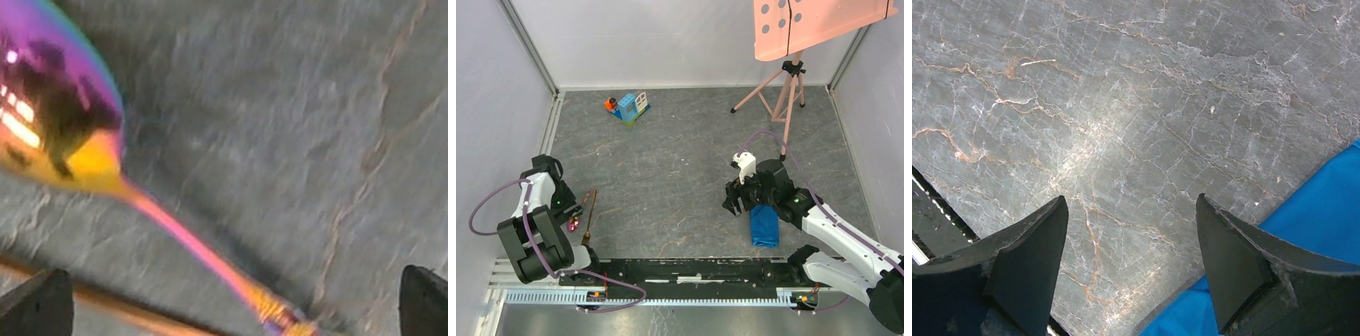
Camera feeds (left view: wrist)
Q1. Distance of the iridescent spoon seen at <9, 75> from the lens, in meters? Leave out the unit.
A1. 0.130

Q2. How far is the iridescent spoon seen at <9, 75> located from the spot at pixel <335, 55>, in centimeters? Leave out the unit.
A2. 6.8

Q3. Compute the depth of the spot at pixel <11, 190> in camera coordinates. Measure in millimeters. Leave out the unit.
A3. 163

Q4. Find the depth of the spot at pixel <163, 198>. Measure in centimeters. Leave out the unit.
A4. 16.9

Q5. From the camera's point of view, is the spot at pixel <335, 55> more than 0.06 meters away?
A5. yes

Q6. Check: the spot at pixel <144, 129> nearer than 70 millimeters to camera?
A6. no

